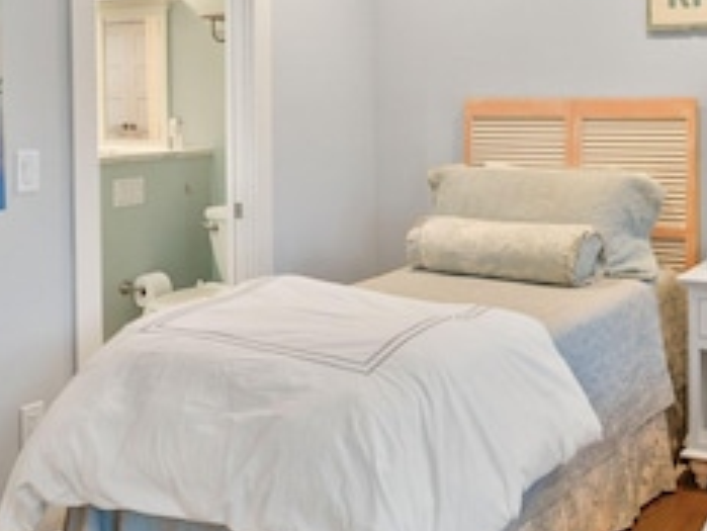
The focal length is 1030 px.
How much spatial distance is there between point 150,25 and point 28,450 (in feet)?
9.81

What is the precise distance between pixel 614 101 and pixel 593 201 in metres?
0.59

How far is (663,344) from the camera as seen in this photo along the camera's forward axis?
339 cm

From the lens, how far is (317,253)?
4297 mm

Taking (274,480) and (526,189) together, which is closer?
(274,480)

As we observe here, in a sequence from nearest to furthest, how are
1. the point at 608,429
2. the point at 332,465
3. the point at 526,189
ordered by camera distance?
the point at 332,465 < the point at 608,429 < the point at 526,189

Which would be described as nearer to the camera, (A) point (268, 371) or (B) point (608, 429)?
(A) point (268, 371)

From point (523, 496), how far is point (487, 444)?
0.84 feet

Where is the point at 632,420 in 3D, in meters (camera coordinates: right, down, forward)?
(0.85, 0.47, 3.15)

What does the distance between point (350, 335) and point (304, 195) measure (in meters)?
1.83

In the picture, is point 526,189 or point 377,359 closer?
point 377,359

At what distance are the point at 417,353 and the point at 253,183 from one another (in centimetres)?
177

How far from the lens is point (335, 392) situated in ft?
7.21

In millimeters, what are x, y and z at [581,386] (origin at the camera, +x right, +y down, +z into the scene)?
(619, 323, 2796)

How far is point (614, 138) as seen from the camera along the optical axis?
3.90 meters

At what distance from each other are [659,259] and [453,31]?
4.26ft

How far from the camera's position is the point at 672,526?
10.6 ft

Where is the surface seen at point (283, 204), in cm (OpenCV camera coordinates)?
(-26, -25, 410)

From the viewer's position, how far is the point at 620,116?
3.88 meters

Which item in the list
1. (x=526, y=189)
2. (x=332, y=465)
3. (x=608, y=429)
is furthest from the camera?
(x=526, y=189)

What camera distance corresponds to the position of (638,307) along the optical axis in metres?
3.24

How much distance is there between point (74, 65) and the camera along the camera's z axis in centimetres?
323

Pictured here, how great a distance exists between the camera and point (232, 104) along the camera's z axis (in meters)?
3.97
